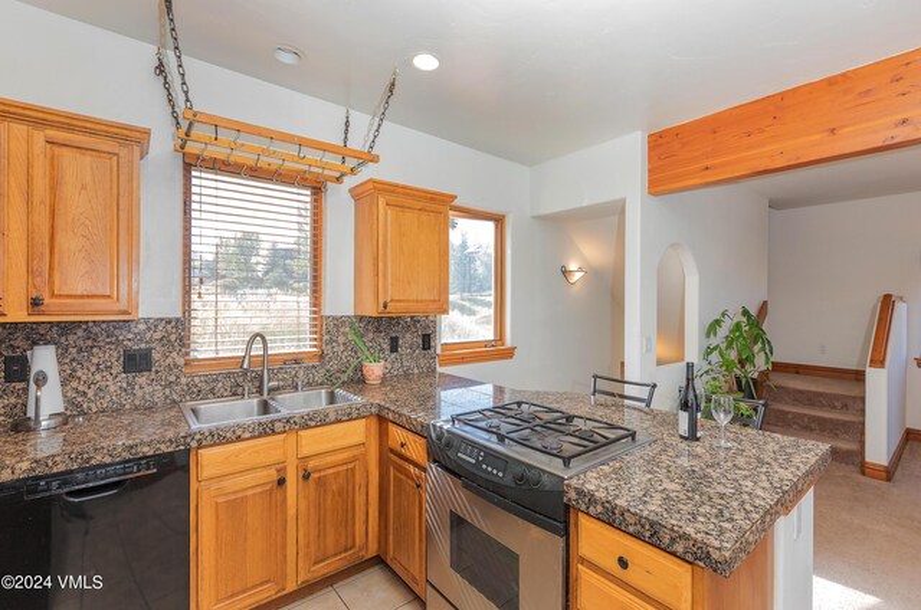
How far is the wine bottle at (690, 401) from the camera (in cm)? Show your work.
Opposite edges: (689, 361), (689, 440)
Actual span ~ 30.1 cm
Span in pixels = 440 - 361 = 79 px
Focal length ~ 440 px
Depth = focal length * actual span / span in pixels = 440 * 30.1 / 79 = 167.6 cm
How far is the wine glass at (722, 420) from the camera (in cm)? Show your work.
Opposite edges: (722, 394), (722, 447)
Actual span ~ 19.4 cm
Span in pixels = 447 - 394 = 53 px
Depth = focal length * actual span / span in pixels = 440 * 19.4 / 53 = 161.1 cm
